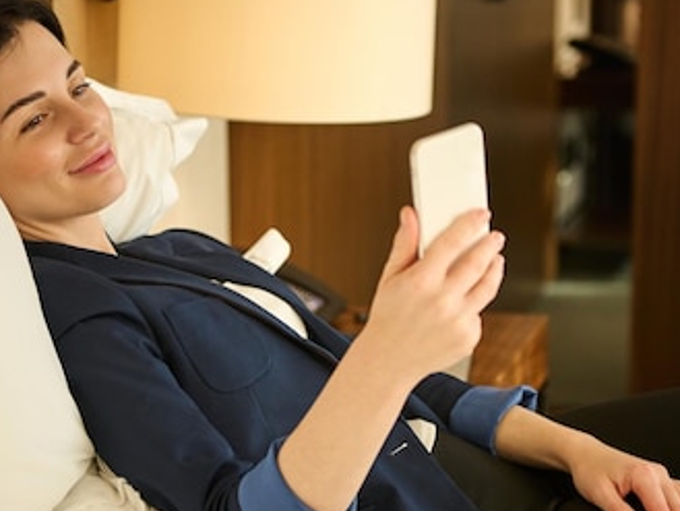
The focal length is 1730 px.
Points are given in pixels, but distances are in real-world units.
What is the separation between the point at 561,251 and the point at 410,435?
4137mm

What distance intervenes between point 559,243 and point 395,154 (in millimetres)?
2220

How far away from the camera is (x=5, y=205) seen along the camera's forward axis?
1.61 metres

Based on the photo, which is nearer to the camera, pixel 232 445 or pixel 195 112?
pixel 232 445

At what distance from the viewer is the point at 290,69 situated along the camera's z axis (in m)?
2.22

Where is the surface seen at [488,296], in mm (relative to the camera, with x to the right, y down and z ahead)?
(118, 33, 1366)

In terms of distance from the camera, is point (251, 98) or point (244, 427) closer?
point (244, 427)

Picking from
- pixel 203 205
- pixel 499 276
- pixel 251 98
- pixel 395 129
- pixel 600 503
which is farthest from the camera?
pixel 395 129

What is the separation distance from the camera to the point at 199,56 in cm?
225

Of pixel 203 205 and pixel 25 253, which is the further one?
pixel 203 205

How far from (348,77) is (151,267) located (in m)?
0.59

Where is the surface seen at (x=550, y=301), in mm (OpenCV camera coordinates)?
(641, 138, 5249)

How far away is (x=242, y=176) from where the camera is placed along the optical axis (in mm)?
2995

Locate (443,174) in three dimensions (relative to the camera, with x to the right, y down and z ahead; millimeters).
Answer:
(80, -63, 1347)

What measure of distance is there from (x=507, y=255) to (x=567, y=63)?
148 cm

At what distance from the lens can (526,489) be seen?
71.8 inches

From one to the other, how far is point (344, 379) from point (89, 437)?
28cm

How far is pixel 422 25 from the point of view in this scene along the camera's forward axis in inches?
90.8

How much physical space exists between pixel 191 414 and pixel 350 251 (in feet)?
6.36

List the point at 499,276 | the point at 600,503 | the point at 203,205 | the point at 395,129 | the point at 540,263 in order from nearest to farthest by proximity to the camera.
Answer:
the point at 499,276
the point at 600,503
the point at 203,205
the point at 395,129
the point at 540,263

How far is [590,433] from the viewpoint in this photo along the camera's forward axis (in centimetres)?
190

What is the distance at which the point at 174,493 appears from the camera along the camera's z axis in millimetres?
1458

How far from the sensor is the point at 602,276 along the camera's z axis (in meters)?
5.56
